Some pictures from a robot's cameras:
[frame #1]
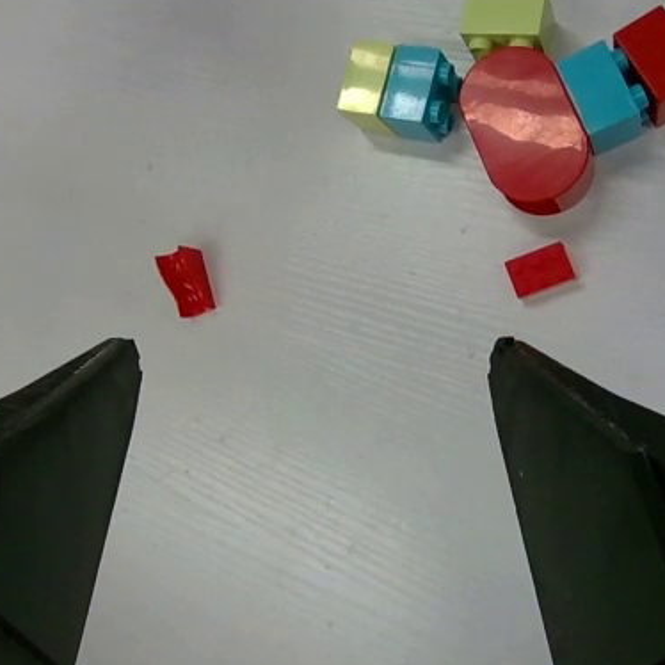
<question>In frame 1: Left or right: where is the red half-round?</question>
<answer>right</answer>
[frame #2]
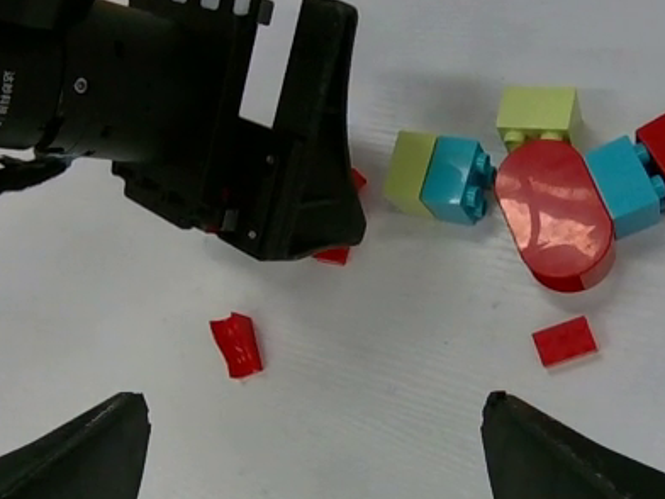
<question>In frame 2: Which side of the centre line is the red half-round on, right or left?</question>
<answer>right</answer>
